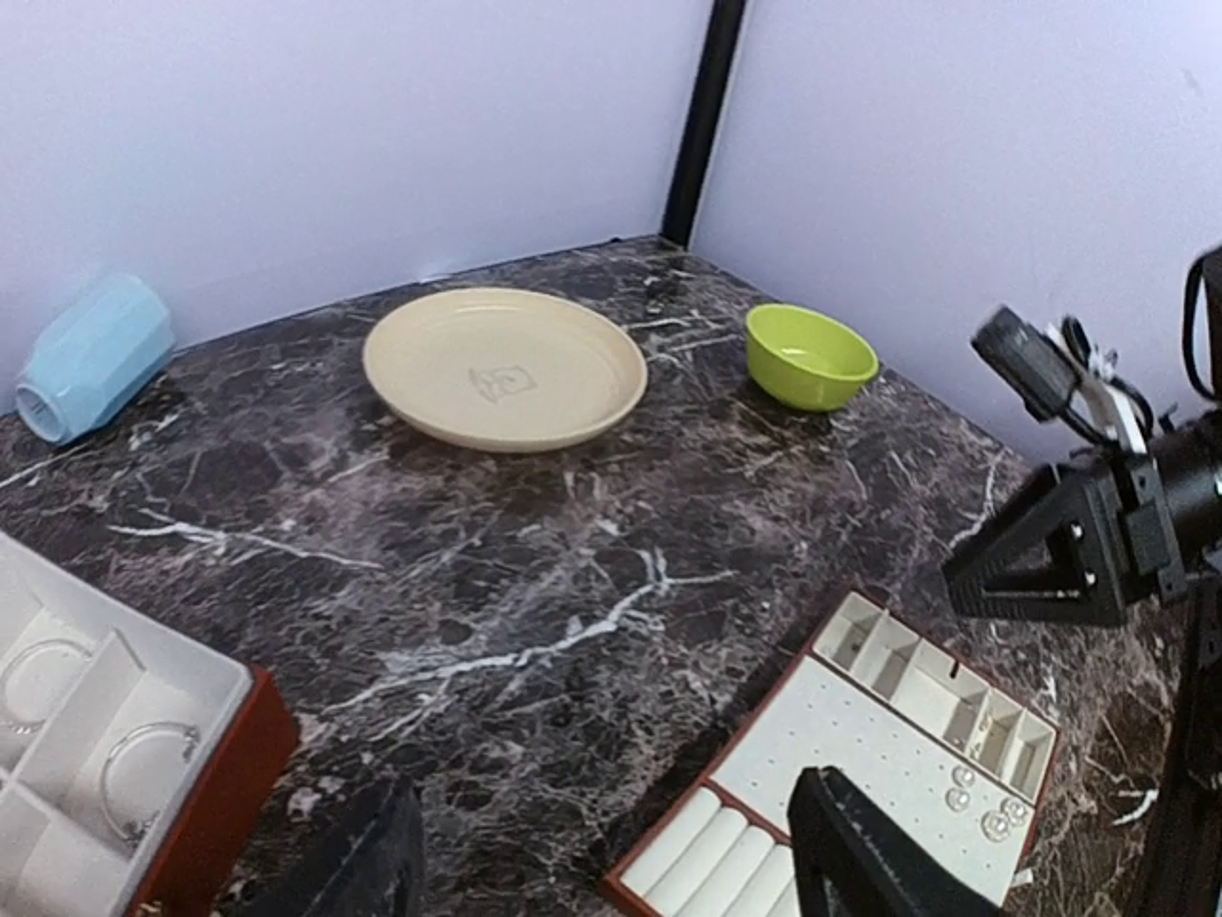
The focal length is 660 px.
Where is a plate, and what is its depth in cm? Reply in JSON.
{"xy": [493, 371], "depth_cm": 47.2}
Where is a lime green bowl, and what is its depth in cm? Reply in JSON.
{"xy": [821, 352], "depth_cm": 54.0}
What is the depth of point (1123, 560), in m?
0.205
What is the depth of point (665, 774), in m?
0.265
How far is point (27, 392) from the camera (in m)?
0.303
